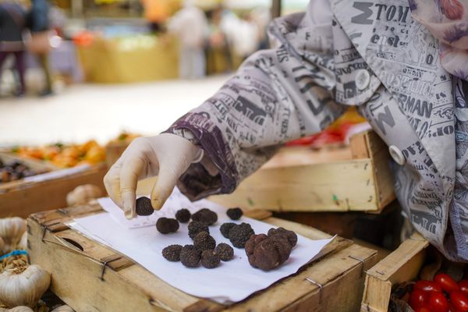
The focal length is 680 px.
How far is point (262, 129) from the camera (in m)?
1.09
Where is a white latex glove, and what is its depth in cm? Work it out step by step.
Pixel: (148, 165)
Opposite edges: (109, 196), (190, 142)
Size in pixels = √((190 − 109)² + (196 − 142)²) = 97 px
True size ≈ 13.9 cm
Depth = focal length × true size ÷ size in pixels = 680 × 13.9 ÷ 97 = 97.4 cm
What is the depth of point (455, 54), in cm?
97.7
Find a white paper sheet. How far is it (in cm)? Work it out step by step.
Pixel: (179, 274)
Opposite edges: (72, 225), (294, 272)
Size in pixels = √((294 − 72)² + (272 − 225)²) = 227 px
True size ≈ 30.5 cm
Depth = focal length × true size ÷ size in pixels = 680 × 30.5 ÷ 227 = 91.4 cm
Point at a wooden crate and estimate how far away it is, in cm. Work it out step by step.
Pixel: (320, 179)
Opposite edges: (210, 198), (389, 168)
Size in pixels = √((389 − 210)² + (198 − 168)²) = 181 px
True size ≈ 32.1 cm
Depth = focal length × true size ÷ size in pixels = 680 × 32.1 ÷ 181 = 120.6 cm
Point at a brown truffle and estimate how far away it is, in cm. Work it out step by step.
Pixel: (267, 251)
Opposite edges: (246, 253), (291, 249)
Size in pixels = √((291 − 246)² + (253 − 249)²) = 45 px
True size ≈ 5.9 cm
Depth = focal length × true size ÷ size in pixels = 680 × 5.9 ÷ 45 = 89.2 cm
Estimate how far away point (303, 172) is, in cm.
122.9
